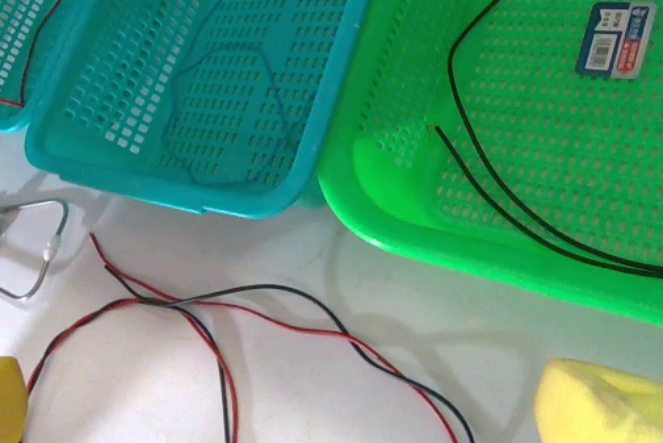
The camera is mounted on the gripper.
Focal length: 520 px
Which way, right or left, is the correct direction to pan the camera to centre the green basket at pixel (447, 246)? Right.
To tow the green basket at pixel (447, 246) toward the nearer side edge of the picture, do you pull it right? Yes.
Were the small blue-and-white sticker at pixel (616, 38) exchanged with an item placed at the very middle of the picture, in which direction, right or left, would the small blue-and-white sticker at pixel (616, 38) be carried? Left.
